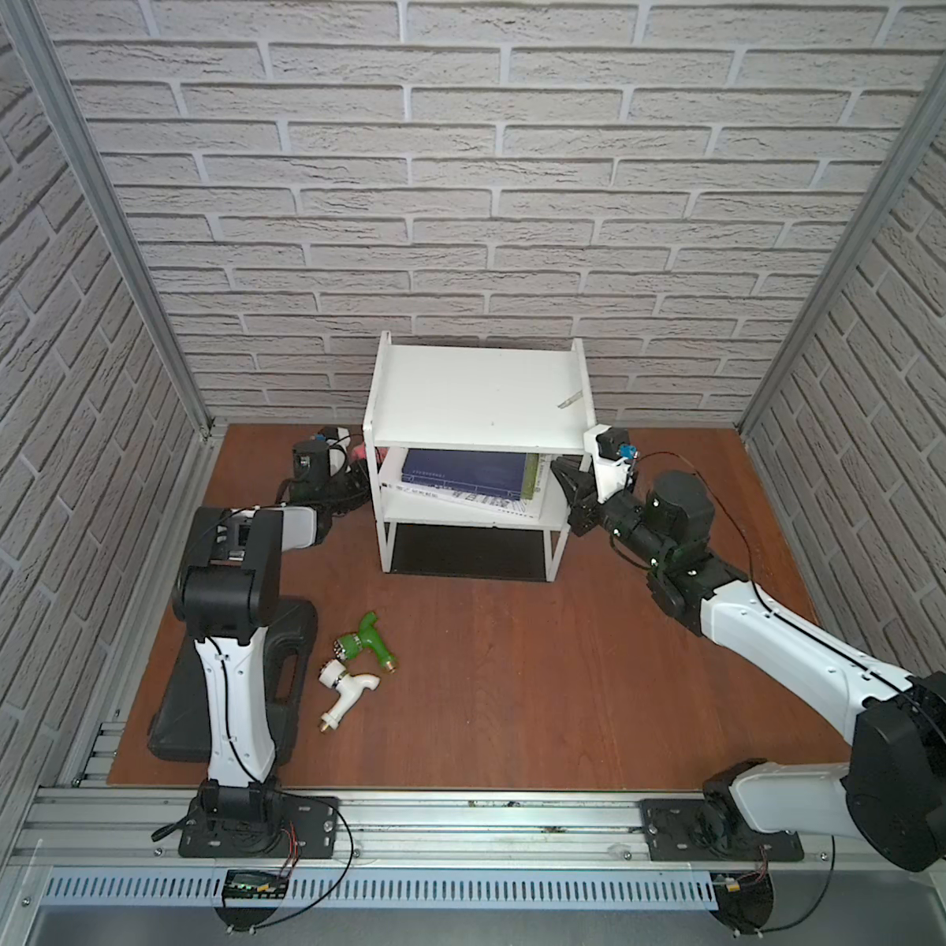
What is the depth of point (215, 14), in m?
0.718
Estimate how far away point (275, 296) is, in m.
1.033
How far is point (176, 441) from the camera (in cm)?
117.1
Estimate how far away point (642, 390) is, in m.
1.204
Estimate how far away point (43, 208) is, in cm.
77.2
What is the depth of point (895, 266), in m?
0.864
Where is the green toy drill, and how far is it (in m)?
(348, 646), 0.883 m
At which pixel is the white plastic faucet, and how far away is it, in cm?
(348, 687), 85.9 cm
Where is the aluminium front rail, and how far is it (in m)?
(437, 834), 0.768 m
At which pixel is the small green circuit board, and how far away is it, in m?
(237, 883), 0.735 m
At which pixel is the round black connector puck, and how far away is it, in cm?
(745, 902), 71.2 cm
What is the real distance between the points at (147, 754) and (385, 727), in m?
0.320
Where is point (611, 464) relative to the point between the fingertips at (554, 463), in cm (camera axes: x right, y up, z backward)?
4.3, -0.4, 12.7
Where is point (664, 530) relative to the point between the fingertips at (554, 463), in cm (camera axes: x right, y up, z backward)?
9.3, -7.9, 16.0
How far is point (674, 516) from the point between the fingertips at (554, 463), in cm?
21.3
